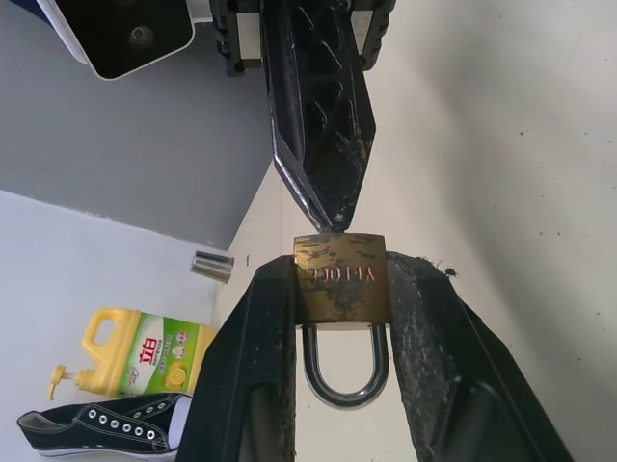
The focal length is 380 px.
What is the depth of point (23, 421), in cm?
45.5
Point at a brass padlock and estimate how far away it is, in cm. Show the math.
Position in the image: (341, 273)
Opposite edges: (341, 234), (346, 407)
Apparent span = √((346 - 341)² + (407 - 234)²) = 173 px
Actual span ≈ 4.4 cm
Depth = focal length · actual span / apparent span = 380 · 4.4 / 173 = 9.7 cm
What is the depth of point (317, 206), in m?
0.103
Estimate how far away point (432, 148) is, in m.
0.226
